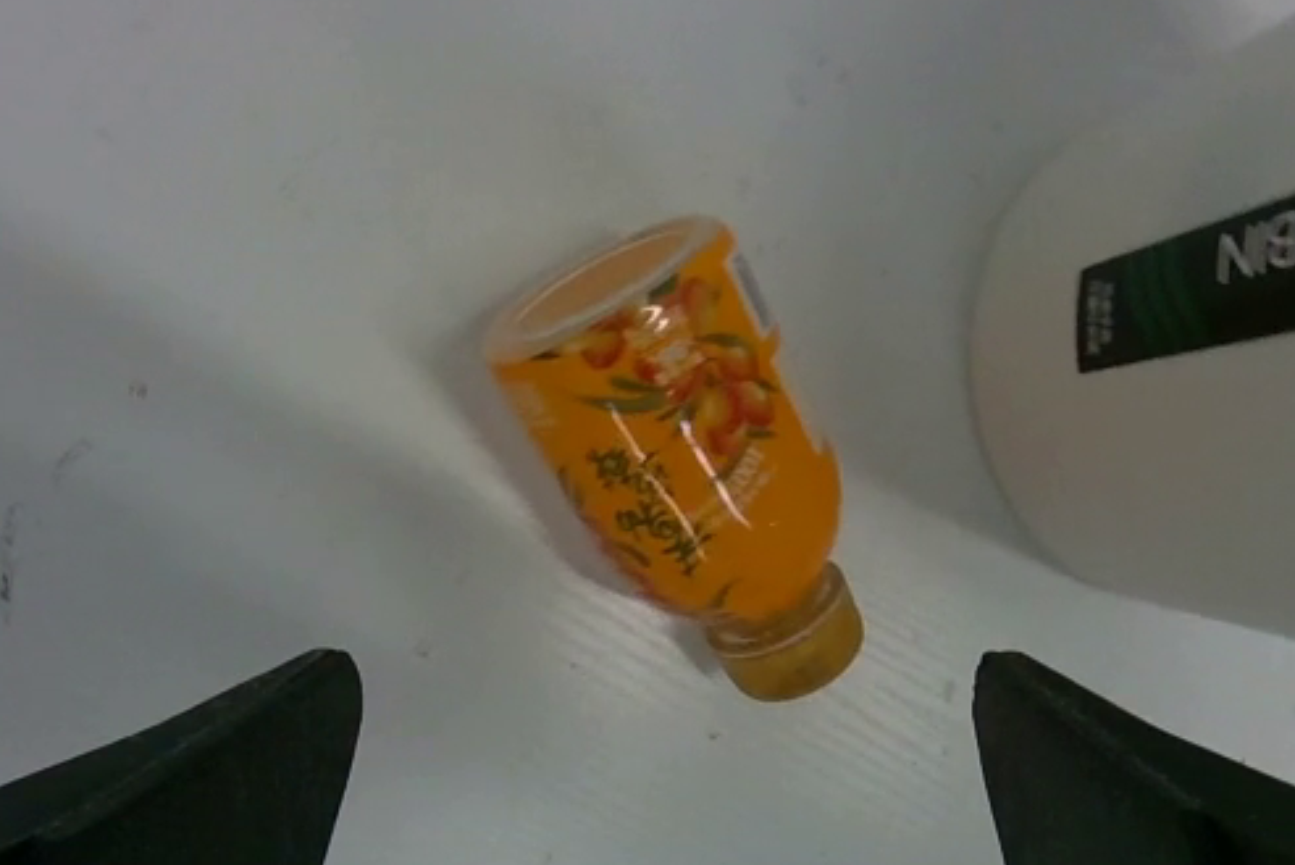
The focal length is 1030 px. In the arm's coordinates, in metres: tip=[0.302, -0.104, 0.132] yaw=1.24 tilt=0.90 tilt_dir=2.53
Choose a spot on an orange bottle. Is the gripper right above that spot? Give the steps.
Orange bottle: at (634, 364)
Spot straight below the gripper: (518, 609)
Gap right in the picture ≈ 0.012 m
Gap up in the picture ≈ 0.054 m
Picture right, in the arm's axes = (cos(yaw), sin(yaw)) = (cos(1.24), sin(1.24)) = (0.325, 0.946)
Picture up, in the arm's axes = (-sin(yaw), cos(yaw)) = (-0.946, 0.325)
Move = gap right × picture right + gap up × picture up = 0.012 × (0.325, 0.946) + 0.054 × (-0.946, 0.325) = (-0.047, 0.029) m
Goal = tip + move = (0.302, -0.104) + (-0.047, 0.029) = (0.255, -0.075) m
Distance to move = √((-0.047)² + 0.029²) = 0.055 m
Lined up (within 0.02 m)? 0.055 ≥ 0.02, so no
